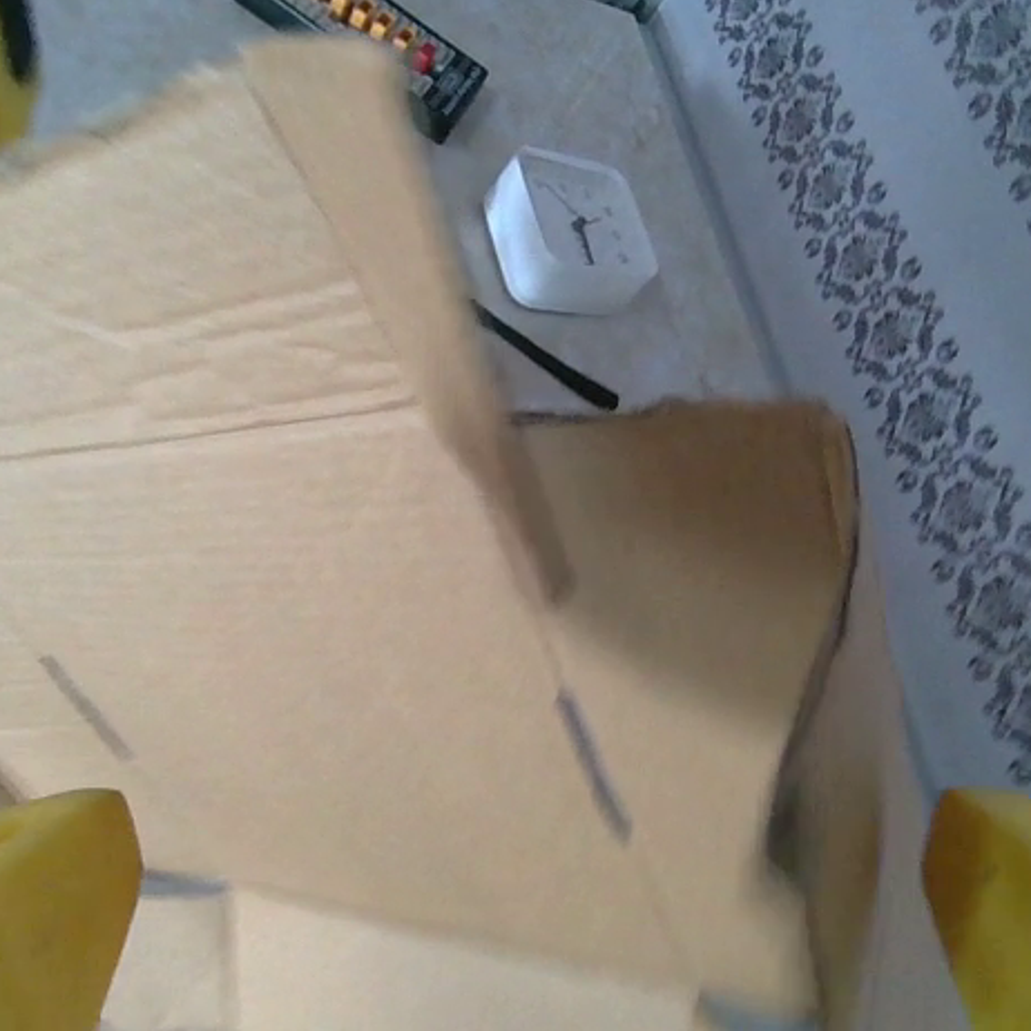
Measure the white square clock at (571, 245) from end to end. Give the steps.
Actual size ≈ 9.9 cm
Endpoints: (540, 149), (594, 312)
Size in pixels = √((594 − 540)² + (312 − 149)²) = 172 px
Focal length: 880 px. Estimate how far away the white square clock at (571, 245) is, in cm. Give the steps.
Depth = focal length × actual size / size in pixels = 880 × 9.9 / 172 = 50.7 cm
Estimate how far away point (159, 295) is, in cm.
12.1
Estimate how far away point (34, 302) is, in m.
0.13
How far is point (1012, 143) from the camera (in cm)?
48.8
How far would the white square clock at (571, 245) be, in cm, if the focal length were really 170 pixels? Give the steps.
Depth = focal length × actual size / size in pixels = 170 × 9.9 / 172 = 9.8 cm
